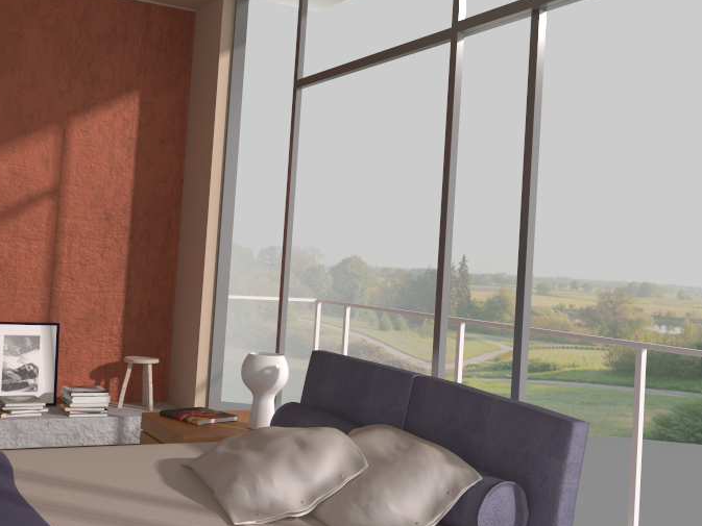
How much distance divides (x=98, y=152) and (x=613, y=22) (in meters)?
18.4

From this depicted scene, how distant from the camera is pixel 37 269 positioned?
6323 mm

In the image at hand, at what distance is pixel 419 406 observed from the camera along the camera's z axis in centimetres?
327

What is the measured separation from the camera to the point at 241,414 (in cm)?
466

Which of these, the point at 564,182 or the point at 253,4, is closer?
the point at 564,182

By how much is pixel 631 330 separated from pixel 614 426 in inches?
90.9

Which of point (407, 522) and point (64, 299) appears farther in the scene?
point (64, 299)

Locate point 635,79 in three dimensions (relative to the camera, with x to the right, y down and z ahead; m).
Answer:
(6.89, -4.44, 22.08)

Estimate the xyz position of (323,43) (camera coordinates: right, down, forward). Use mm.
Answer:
(-698, -5659, 23570)

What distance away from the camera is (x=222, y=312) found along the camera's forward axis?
6.33 m

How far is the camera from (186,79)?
6.78m

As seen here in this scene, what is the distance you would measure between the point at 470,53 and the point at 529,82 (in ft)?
65.4

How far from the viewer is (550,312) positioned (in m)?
22.4

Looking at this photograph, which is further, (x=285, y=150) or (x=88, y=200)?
(x=285, y=150)

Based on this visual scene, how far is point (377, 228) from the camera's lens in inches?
914

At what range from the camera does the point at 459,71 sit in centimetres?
396

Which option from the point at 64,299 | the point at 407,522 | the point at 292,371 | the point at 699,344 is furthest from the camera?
the point at 292,371

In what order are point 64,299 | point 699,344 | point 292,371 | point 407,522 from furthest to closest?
point 292,371, point 699,344, point 64,299, point 407,522

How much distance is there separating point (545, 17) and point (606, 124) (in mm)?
19582

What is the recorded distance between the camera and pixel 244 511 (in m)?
2.79

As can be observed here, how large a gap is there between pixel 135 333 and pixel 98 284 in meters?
0.44

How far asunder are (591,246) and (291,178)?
17.9 meters

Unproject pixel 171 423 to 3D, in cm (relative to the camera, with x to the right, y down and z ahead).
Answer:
(-82, 73, 429)
